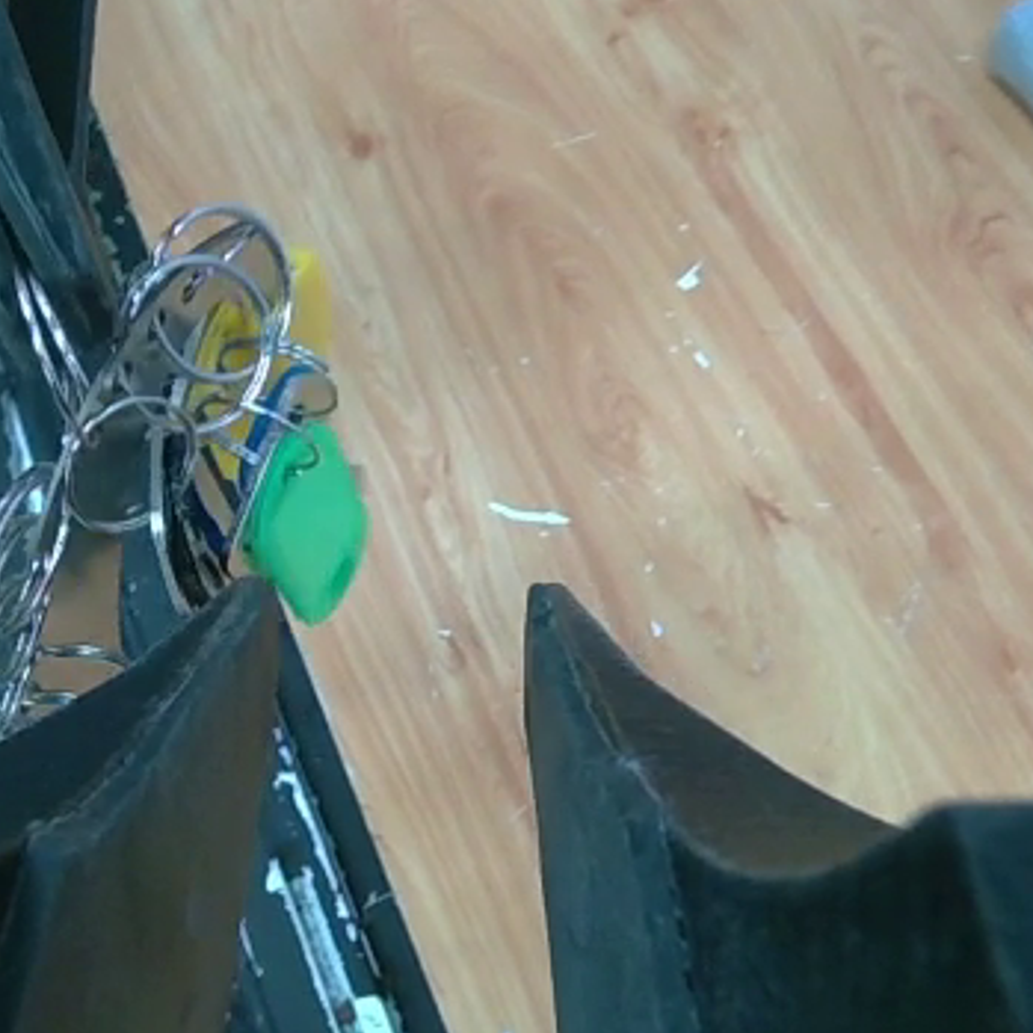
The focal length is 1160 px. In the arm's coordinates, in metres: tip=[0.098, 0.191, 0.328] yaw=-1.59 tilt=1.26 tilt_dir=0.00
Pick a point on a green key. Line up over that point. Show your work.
Green key: pixel (309, 528)
Spot straight below the gripper: (460, 831)
Gap right in the picture ≈ -0.011 m
Gap up in the picture ≈ 0.011 m
Picture right, in the arm's axes = (cos(yaw), sin(yaw)) = (cos(-1.59), sin(-1.59)) = (-0.019, -1.000)
Picture up, in the arm's axes = (-sin(yaw), cos(yaw)) = (1.000, -0.019)
Move = gap right · picture right + gap up · picture up = -0.011 · (-0.019, -1.000) + 0.011 · (1.000, -0.019) = (0.011, 0.011) m
New position = tip + move = (0.098, 0.191) + (0.011, 0.011) = (0.109, 0.202) m
Distance to move = √(0.011² + 0.011²) = 0.016 m
Already lined up (within 0.02 m)? 0.016 < 0.02, so yes
